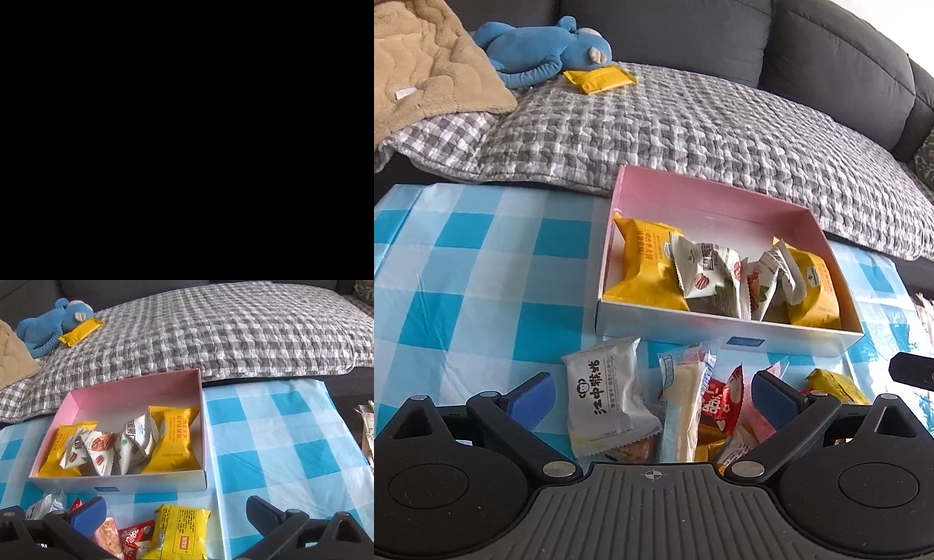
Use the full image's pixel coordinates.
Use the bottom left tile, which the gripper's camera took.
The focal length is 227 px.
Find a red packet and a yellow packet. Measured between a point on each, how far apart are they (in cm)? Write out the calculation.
Red packet: at (136, 538), depth: about 21.9 cm
Yellow packet: at (181, 534), depth: about 20.5 cm
Offset across the image: about 4.7 cm
Depth offset = 21.9 - 20.5 = 1.4 cm
Distance = sqrt(offset across the image^2 + depth offset^2) = sqrt(4.7^2 + 1.4^2) = 4.9 cm
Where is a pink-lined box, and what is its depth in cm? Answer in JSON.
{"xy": [129, 391], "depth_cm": 39.7}
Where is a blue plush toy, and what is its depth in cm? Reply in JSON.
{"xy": [53, 321], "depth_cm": 57.2}
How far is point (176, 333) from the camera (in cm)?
40.1
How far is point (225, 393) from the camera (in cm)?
37.7
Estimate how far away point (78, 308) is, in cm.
57.5
